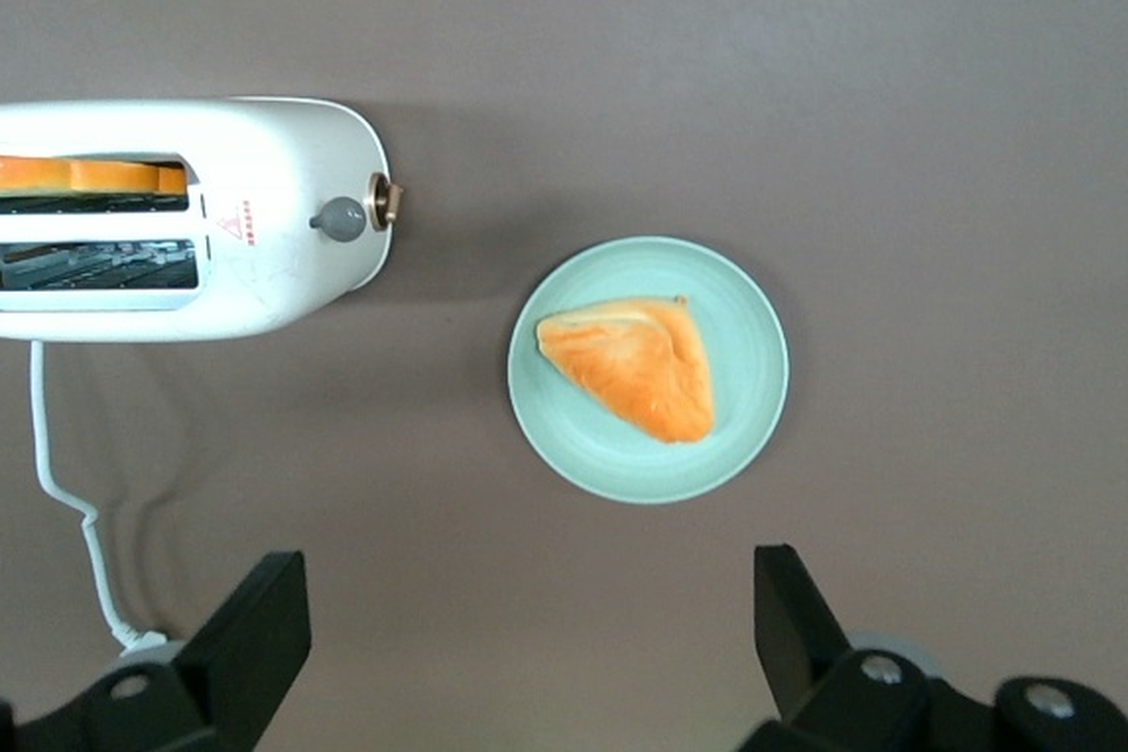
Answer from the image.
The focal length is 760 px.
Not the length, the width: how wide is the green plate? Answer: Around 201 millimetres across.
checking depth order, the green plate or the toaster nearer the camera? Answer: The toaster.
